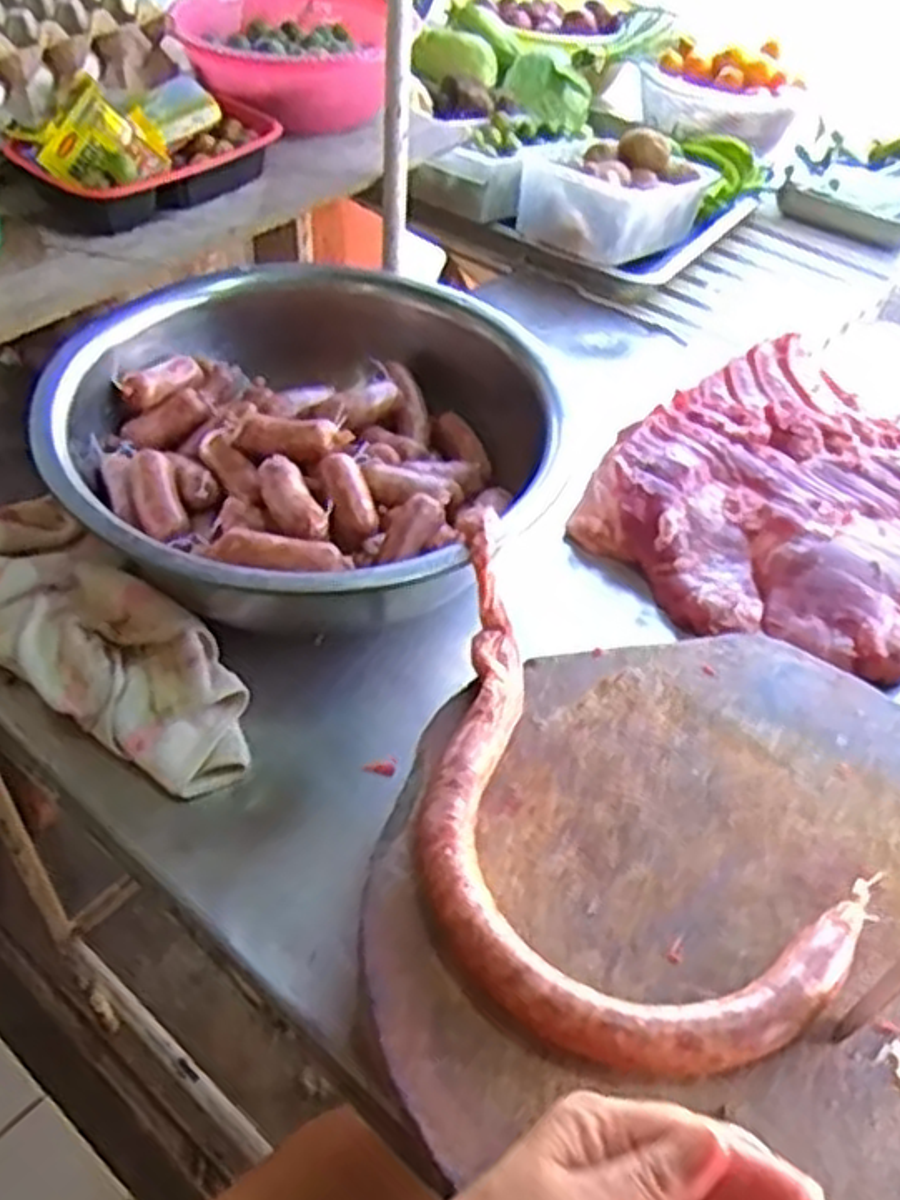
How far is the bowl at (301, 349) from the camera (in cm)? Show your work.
Edges: (26, 442), (563, 442)
Real size ≈ 40.0 cm
Apparent size = 563 - 26 = 537 px
Focal length ≈ 1030 px
Depth = focal length × real size / apparent size = 1030 × 40.0 / 537 = 76.7 cm
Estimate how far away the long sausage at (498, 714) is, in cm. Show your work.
Edges: (461, 524), (870, 911)
Real size ≈ 30.4 cm
Apparent size = √((870 - 461)² + (911 - 524)²) = 563 px
Depth = focal length × real size / apparent size = 1030 × 30.4 / 563 = 55.6 cm
